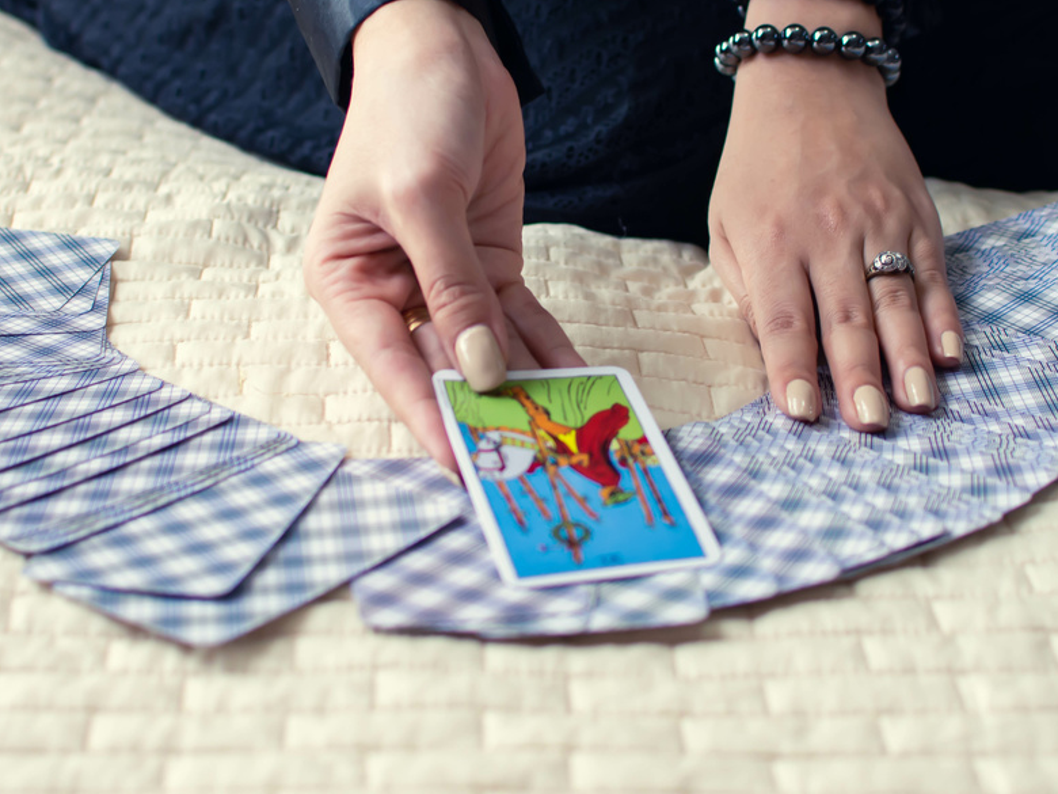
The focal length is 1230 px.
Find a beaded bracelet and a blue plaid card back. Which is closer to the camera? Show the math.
Beaded bracelet: pixel (807, 44), depth ≈ 53.6 cm
Blue plaid card back: pixel (301, 554), depth ≈ 37.9 cm
Compare the depths: 37.9 < 53.6
Closer: blue plaid card back
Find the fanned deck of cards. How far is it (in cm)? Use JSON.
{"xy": [532, 452], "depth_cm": 41.6}
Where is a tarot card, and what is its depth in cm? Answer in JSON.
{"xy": [571, 479], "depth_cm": 41.1}
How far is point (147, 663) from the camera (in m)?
0.350
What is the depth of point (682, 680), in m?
0.355
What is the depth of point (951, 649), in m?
0.365
